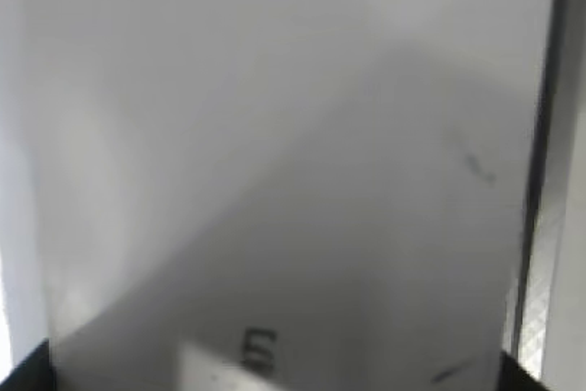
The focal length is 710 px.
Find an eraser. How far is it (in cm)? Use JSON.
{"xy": [283, 198], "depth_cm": 8.4}
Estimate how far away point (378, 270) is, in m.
0.086
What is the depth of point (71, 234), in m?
0.089
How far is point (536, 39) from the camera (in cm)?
7.7
